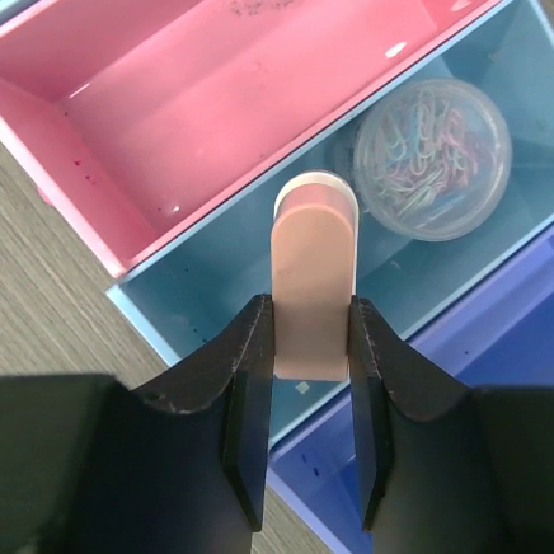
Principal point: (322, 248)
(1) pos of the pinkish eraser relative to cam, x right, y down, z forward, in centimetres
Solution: [-0.2, -1.1, 12.4]
